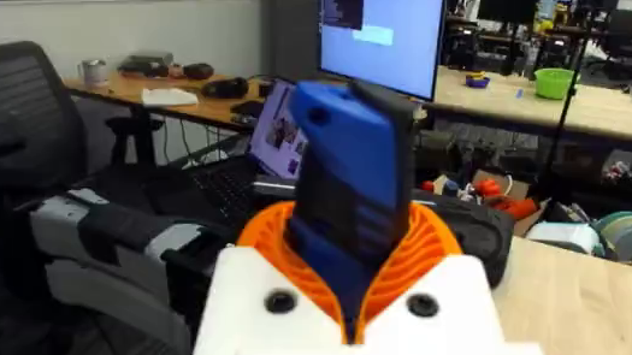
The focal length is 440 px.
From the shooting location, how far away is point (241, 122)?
155.7cm

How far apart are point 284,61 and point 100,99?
169.6cm

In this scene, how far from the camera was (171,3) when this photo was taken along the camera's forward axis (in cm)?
239.8

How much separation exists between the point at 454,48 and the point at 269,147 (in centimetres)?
225.9

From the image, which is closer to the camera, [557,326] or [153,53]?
[557,326]

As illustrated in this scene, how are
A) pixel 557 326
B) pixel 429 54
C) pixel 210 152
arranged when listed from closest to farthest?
pixel 557 326
pixel 429 54
pixel 210 152

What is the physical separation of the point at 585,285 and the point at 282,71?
112.03 inches

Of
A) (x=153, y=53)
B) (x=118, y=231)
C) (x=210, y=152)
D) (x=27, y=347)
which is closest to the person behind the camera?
(x=118, y=231)

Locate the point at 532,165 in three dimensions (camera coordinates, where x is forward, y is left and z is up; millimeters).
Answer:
(2525, -1271, 71)

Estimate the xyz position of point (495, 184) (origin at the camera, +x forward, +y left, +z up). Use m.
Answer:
(1.128, -0.468, -0.019)

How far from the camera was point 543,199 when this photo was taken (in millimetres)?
2066

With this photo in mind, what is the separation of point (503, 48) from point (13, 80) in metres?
4.445

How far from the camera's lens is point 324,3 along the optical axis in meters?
1.647

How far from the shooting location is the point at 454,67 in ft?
9.125

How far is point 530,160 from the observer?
252.5 centimetres

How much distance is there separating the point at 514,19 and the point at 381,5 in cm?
393.2

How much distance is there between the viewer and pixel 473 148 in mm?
2783

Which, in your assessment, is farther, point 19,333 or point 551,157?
point 551,157

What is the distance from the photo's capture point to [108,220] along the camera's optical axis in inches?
17.17

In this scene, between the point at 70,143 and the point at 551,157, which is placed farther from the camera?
the point at 551,157

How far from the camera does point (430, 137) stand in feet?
9.597

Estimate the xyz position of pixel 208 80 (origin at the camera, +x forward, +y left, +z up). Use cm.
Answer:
(204.5, 48.9, 44.8)

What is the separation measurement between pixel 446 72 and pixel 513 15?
2.686 metres
